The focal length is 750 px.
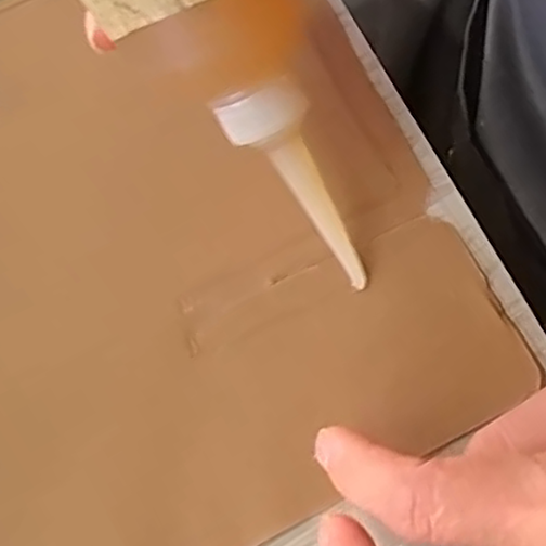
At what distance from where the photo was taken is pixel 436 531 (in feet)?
0.64

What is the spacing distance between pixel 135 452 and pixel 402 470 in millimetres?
101

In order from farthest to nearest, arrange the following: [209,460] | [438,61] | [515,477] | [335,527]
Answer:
1. [438,61]
2. [209,460]
3. [335,527]
4. [515,477]

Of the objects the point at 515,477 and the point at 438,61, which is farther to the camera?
the point at 438,61

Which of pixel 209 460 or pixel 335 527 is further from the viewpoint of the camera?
pixel 209 460

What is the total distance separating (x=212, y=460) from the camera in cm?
26.5

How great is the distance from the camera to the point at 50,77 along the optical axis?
0.32m

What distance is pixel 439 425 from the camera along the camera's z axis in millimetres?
256

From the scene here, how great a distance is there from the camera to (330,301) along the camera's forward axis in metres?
0.28

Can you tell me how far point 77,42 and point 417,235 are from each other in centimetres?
16.2

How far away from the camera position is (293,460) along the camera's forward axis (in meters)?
0.26

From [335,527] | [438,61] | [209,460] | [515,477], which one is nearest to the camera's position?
[515,477]

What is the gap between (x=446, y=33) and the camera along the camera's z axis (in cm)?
41.4

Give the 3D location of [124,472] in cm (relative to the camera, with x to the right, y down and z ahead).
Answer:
(-4.5, 6.2, 26.7)

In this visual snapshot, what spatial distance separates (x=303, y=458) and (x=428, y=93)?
238 mm

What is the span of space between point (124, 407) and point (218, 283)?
50 millimetres

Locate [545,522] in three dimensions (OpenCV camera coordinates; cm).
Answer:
(6.7, 6.1, 18.6)

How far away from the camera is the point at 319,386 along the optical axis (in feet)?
0.88

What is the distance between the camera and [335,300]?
275 mm

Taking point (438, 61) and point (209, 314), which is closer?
point (209, 314)

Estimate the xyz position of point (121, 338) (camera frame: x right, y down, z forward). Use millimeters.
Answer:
(-51, 21, 284)

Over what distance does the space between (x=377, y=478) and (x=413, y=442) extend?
0.168 ft

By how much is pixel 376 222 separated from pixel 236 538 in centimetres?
11.4
